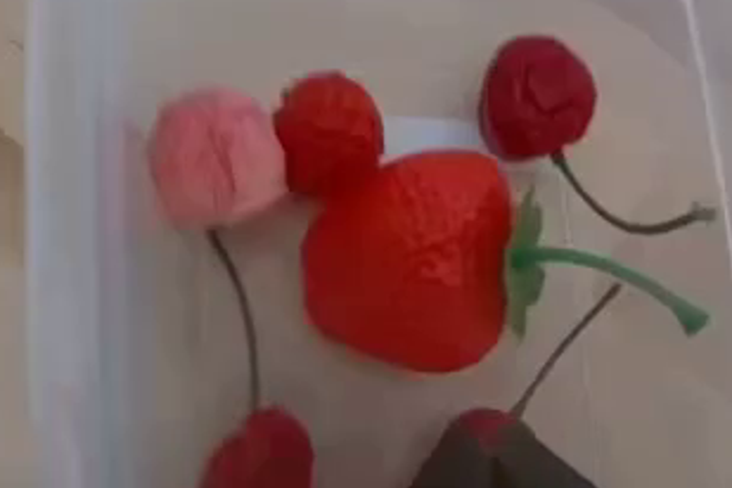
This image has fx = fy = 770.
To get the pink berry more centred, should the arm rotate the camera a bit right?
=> no
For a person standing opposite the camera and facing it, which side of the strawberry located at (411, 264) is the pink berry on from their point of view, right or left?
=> right
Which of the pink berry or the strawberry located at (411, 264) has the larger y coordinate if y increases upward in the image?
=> the pink berry
